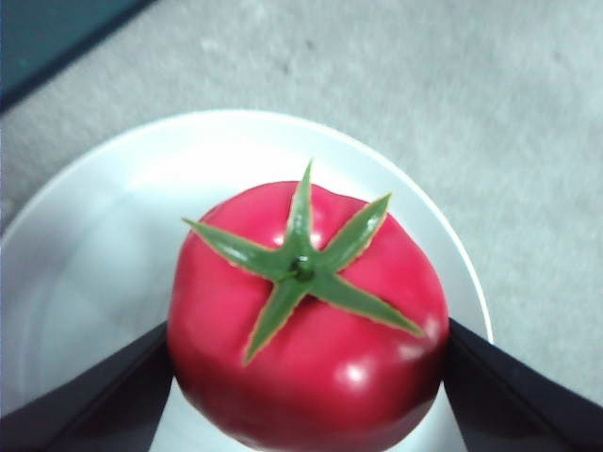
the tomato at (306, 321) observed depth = 9.1cm.
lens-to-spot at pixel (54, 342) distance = 15.4cm.
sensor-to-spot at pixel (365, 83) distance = 23.7cm.
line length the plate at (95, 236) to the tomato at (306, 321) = 11.8cm.
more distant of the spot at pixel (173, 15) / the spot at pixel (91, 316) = The spot at pixel (173, 15).
